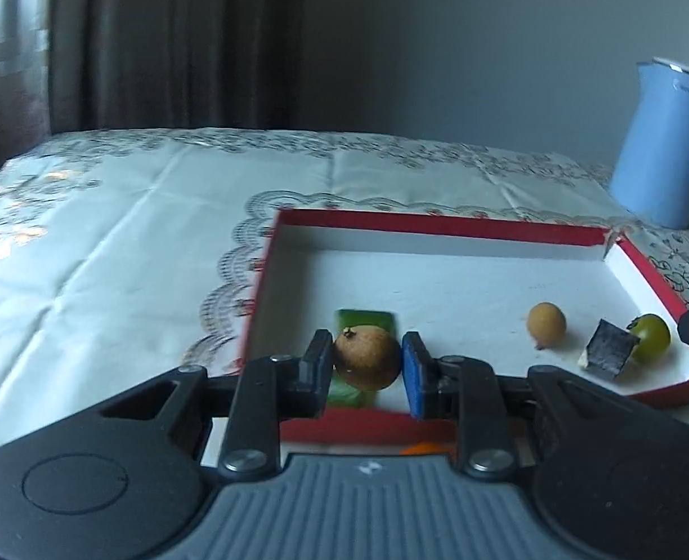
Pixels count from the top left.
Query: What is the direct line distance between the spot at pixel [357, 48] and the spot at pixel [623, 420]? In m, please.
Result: 1.280 m
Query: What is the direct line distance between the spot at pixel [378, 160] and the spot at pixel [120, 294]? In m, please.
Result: 0.370 m
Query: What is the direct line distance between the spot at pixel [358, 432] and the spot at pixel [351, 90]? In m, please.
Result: 1.199 m
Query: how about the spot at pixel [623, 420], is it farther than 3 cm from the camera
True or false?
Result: True.
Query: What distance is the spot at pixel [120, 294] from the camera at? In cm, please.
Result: Depth: 27.5 cm.
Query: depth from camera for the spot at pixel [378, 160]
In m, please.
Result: Depth: 0.531 m.
